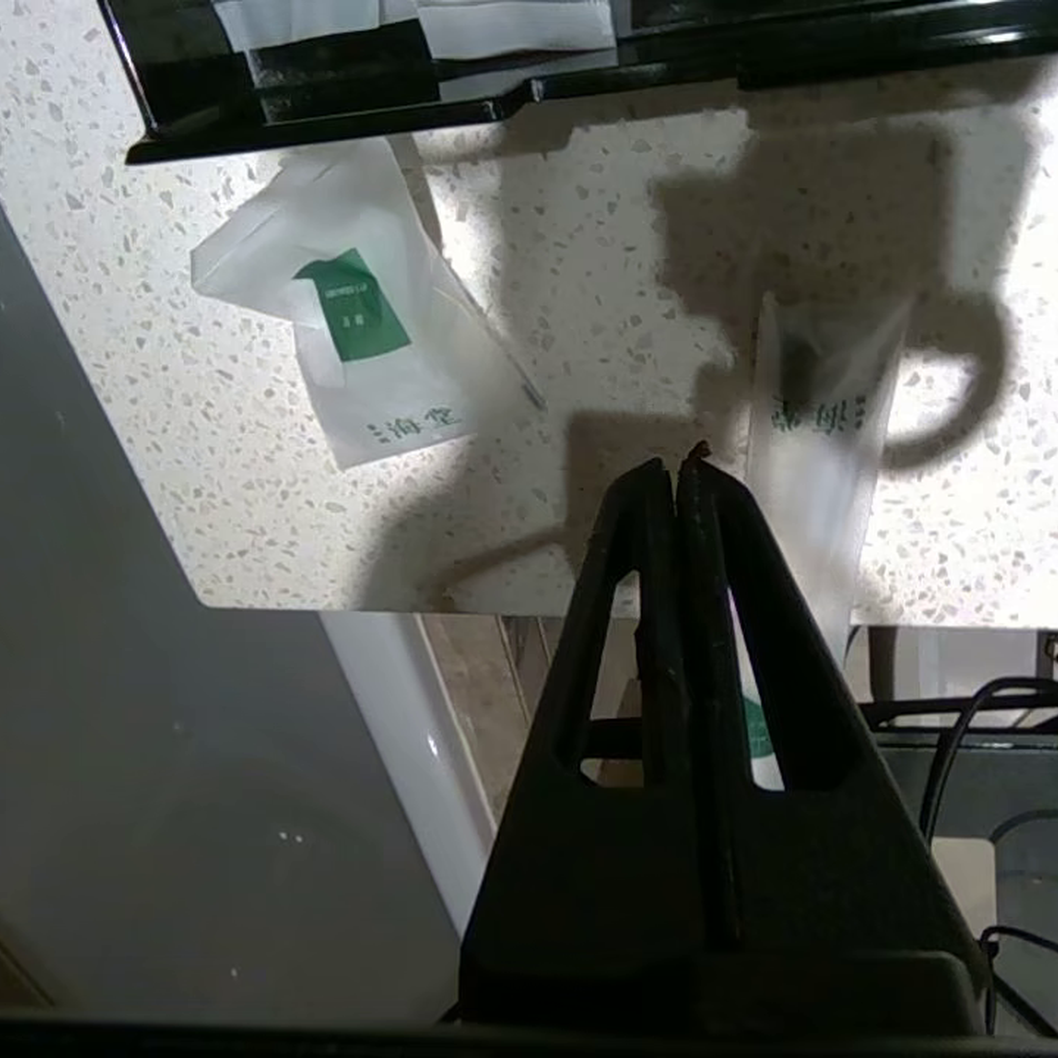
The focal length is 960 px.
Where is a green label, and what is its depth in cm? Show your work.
Position in the image: (363, 325)
Opposite edges: (325, 260), (378, 354)
Size in the image = √((378 − 325)² + (354 − 260)²) = 108 px
Physical size ≈ 2.6 cm
Distance = focal length × physical size ÷ size in the image = 960 × 2.6 ÷ 108 = 23.1 cm
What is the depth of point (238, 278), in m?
0.237
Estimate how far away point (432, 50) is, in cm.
20.5
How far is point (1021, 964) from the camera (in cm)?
38.8
